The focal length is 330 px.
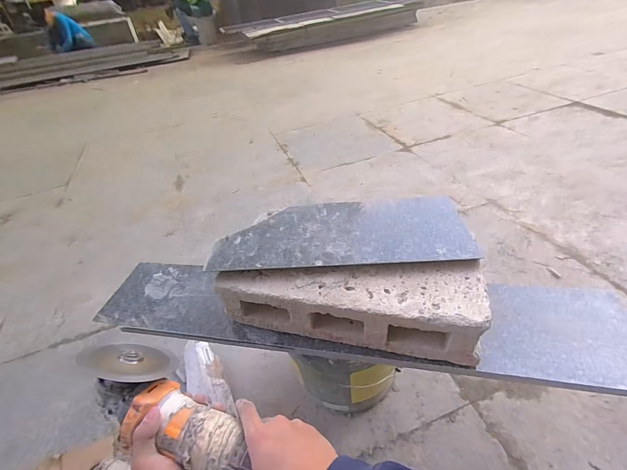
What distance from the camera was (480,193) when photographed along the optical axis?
136.0 cm

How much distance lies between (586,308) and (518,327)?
0.388 feet

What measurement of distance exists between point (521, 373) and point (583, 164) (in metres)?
1.464

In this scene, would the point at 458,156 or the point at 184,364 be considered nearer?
the point at 184,364

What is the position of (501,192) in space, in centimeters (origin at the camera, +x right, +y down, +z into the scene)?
(77.9, -17.6, 135.4)

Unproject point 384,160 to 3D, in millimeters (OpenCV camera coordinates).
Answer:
(364, -382, 1672)

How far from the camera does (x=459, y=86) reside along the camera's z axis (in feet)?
8.001

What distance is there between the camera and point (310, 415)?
2.522ft

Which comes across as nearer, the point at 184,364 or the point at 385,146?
the point at 184,364

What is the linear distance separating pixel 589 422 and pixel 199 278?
87.0 cm

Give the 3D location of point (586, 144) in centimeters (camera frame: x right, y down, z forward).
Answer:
(132.3, -43.7, 158.4)

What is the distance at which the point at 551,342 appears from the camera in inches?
18.94

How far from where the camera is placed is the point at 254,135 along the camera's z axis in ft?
6.822

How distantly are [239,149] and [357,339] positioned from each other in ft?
5.435

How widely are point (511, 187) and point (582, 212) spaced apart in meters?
0.264

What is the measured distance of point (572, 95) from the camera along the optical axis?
2.099 metres

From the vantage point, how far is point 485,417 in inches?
28.40

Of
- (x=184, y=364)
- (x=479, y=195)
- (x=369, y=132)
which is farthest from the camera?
(x=369, y=132)

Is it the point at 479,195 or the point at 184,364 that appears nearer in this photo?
the point at 184,364

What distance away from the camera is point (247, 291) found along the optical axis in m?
0.493

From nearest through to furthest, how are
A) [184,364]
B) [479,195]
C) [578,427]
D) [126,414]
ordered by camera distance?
[126,414] → [578,427] → [184,364] → [479,195]

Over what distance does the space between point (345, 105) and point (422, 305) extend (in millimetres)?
2103

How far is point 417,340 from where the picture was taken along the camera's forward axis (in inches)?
18.26
